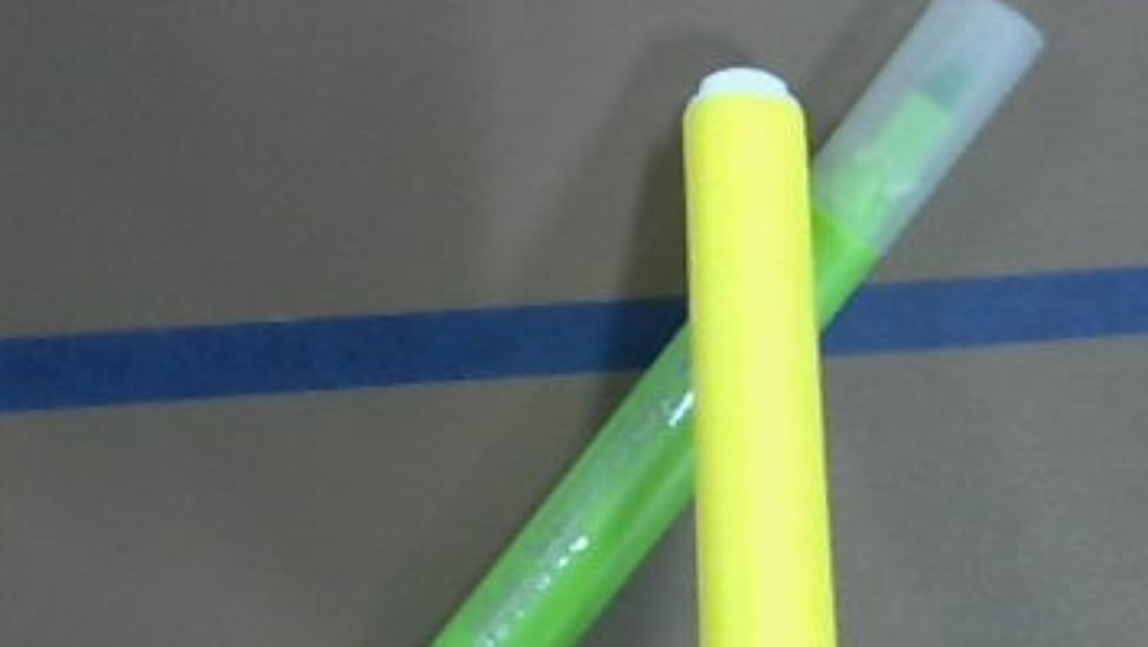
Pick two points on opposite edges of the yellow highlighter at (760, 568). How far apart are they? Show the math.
True span ≈ 1.4 cm
Edge pixels: (700, 573), (830, 564)
Apparent span = √((830 - 700)² + (573 - 564)²) = 130 px
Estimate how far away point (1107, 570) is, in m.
0.228
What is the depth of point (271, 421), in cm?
20.7
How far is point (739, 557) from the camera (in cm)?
16.0
